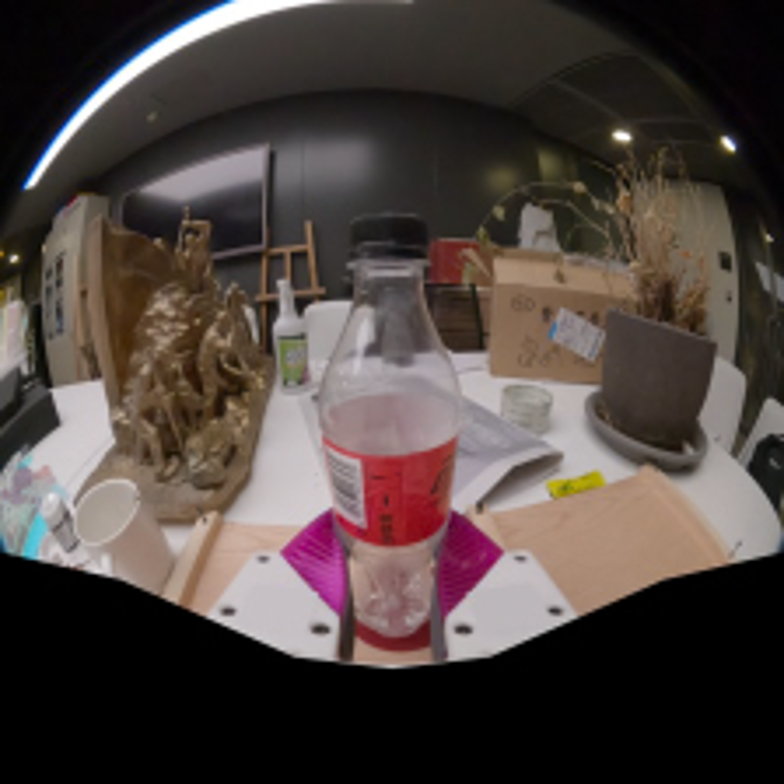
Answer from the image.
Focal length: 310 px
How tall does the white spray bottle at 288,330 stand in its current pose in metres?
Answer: 0.177
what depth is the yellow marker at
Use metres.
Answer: 0.301
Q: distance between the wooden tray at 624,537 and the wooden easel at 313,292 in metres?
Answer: 2.120
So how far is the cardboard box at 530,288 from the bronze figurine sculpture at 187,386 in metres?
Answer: 0.638
